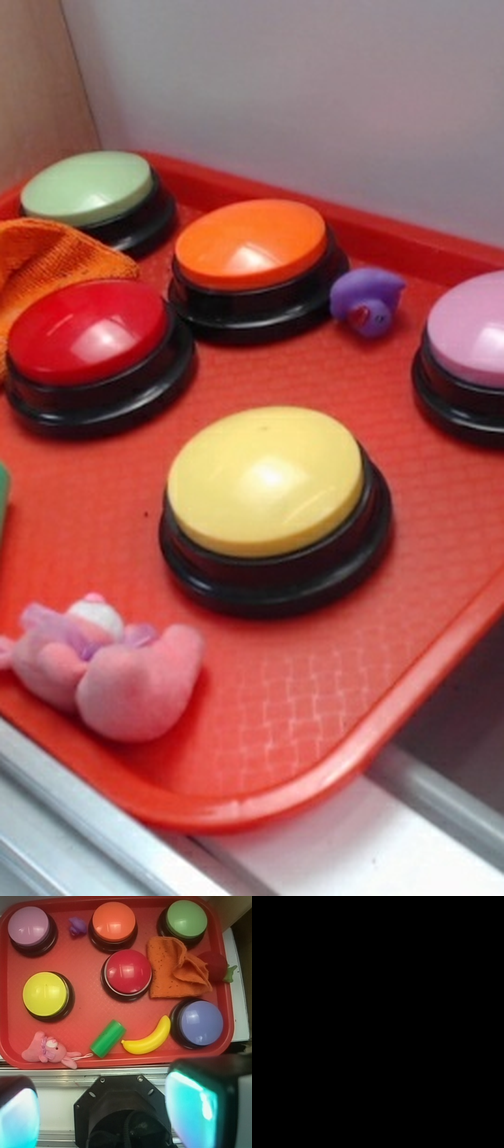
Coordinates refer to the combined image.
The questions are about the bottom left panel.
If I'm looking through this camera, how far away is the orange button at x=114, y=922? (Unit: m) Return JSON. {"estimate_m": 0.274}
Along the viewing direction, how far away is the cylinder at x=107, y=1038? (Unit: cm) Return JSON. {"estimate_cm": 26.9}
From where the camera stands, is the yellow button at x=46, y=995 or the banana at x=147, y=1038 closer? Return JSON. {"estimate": "yellow button"}
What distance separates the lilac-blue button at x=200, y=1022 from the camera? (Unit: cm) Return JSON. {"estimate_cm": 28.5}
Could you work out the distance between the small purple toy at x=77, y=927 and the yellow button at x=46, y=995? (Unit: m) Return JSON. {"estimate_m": 0.128}
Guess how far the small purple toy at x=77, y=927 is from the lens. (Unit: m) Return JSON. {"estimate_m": 0.280}
